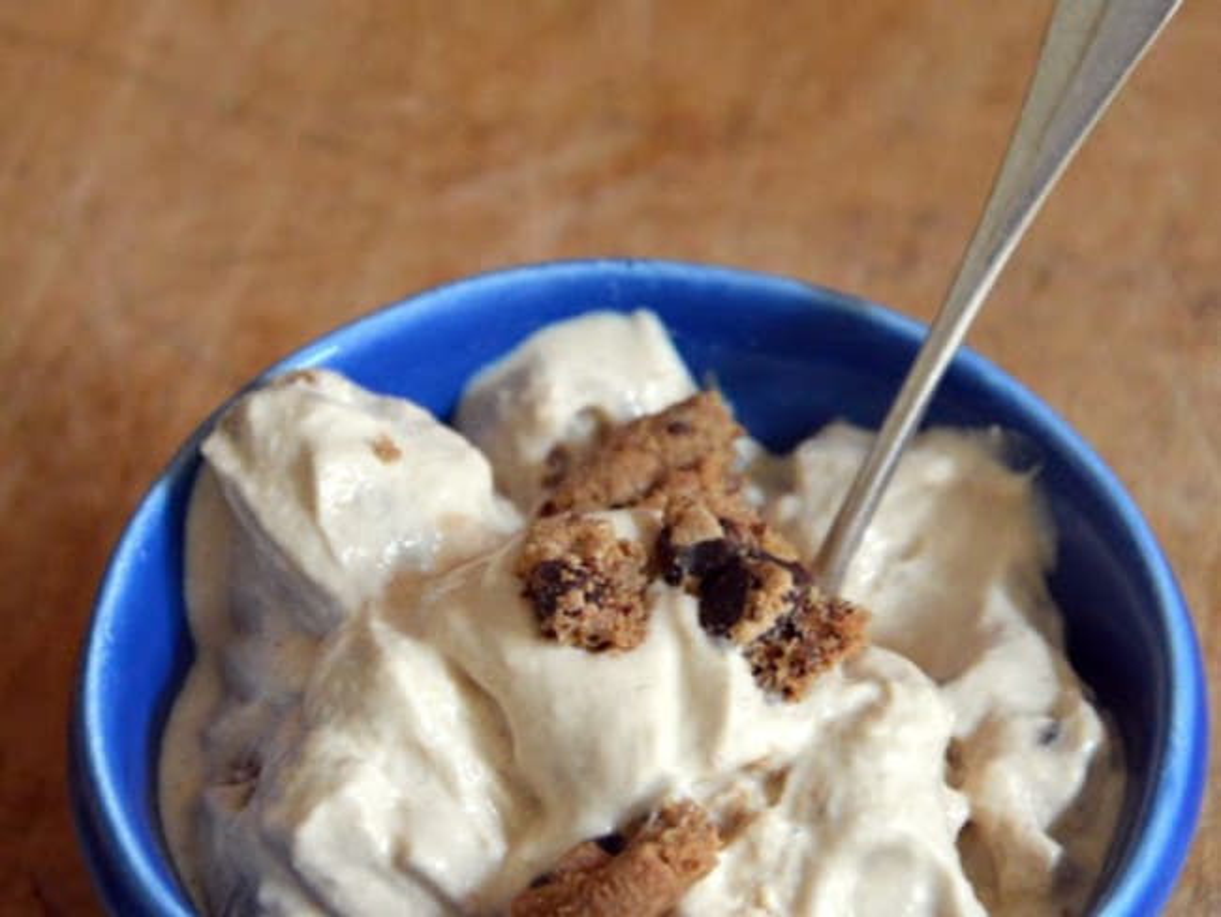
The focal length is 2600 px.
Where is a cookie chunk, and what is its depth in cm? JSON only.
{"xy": [756, 594], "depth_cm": 25.9}
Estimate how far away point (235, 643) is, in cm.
28.9
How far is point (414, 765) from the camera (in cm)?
26.0
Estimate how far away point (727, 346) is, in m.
0.315
